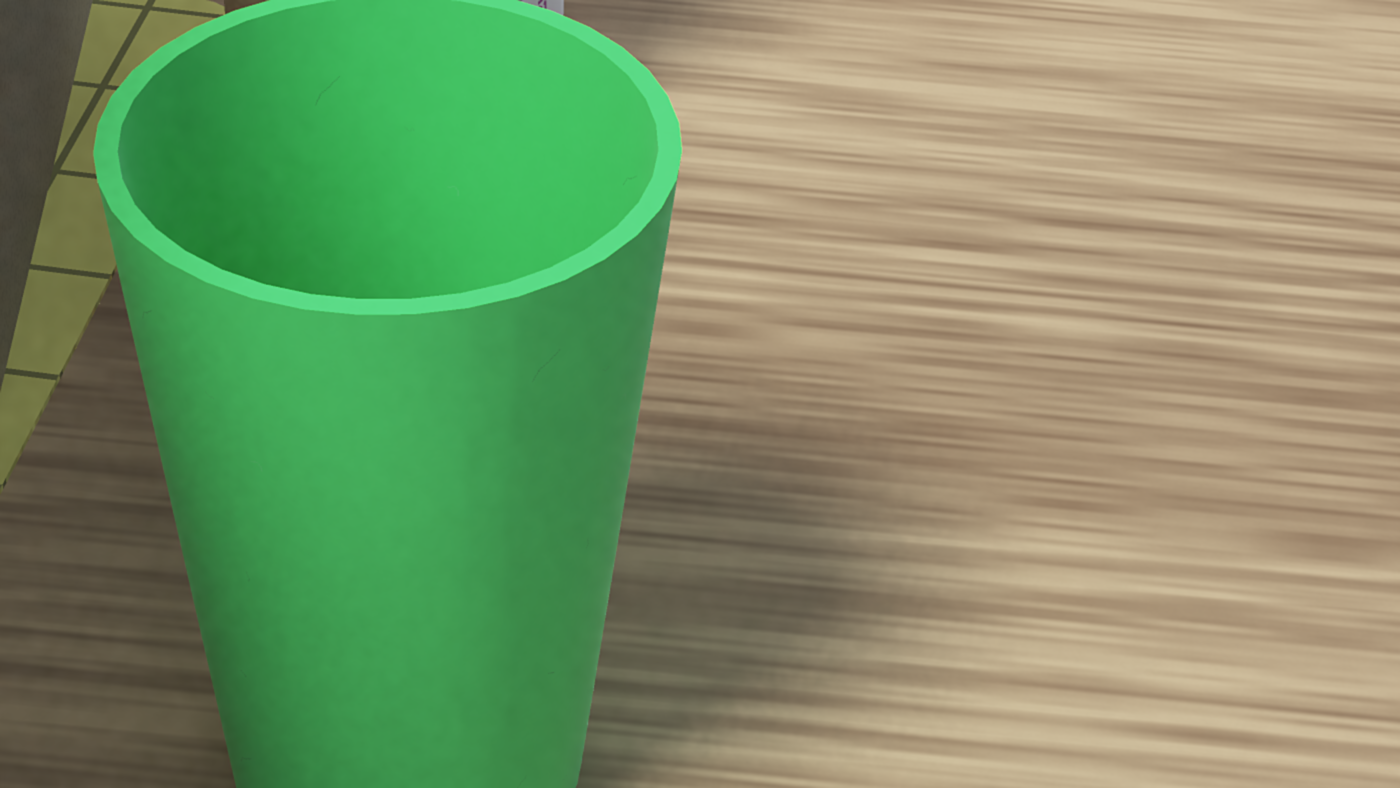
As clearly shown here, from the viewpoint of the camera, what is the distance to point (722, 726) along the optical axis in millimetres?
464

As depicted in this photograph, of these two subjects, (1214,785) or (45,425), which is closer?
(1214,785)

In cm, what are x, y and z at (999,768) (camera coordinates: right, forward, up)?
(4.5, 45.9, -5.6)

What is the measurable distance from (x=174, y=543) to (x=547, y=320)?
0.472 ft

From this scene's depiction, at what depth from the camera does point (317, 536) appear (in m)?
0.39

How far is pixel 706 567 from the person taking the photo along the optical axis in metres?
0.49

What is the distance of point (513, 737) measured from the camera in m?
0.42

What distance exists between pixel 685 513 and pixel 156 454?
8.9cm

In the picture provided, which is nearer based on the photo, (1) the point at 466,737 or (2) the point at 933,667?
(1) the point at 466,737

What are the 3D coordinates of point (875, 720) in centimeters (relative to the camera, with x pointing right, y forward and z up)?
(2.7, 46.6, -5.0)

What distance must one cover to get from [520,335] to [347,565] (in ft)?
0.14

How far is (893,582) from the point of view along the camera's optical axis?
491 mm

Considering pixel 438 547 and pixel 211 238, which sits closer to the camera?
pixel 438 547

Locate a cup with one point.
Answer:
(394, 433)

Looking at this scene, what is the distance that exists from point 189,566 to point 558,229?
2.71 inches

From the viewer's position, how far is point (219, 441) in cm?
38.2

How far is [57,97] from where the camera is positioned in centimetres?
57.4

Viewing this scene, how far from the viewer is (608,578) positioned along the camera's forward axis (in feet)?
1.39
